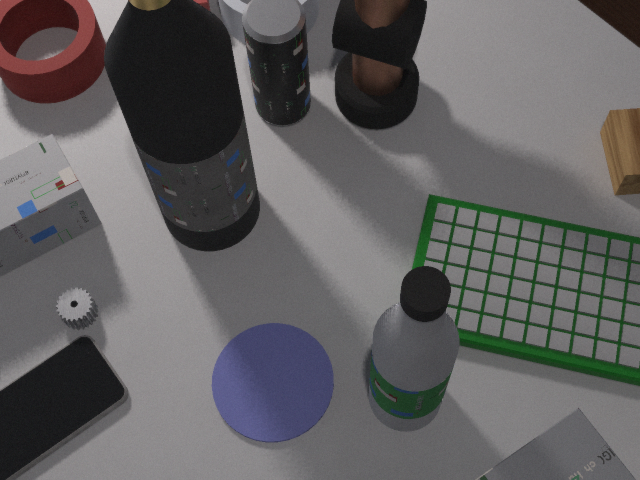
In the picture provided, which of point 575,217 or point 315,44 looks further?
point 315,44

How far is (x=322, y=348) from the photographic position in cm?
79.5

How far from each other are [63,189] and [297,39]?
233 millimetres

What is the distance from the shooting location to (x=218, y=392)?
0.781 m

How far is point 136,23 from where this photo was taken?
599 mm

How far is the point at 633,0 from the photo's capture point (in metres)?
2.112

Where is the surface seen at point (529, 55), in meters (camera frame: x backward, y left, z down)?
(-0.922, -0.204, -0.180)

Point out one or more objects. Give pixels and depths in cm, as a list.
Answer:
- gear (77, 308): 79.6 cm
- can (278, 59): 79.7 cm

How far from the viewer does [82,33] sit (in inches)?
34.95

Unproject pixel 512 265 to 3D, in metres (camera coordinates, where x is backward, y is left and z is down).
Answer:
(-0.812, -0.165, 0.022)

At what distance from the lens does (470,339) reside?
785 millimetres

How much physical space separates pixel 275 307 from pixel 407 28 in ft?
0.851

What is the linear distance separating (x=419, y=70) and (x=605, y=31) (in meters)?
0.190

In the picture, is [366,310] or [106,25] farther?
[106,25]

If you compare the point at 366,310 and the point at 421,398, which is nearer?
the point at 421,398

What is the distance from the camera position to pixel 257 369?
789 mm

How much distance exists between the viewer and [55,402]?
2.548 ft

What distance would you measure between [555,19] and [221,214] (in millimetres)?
404
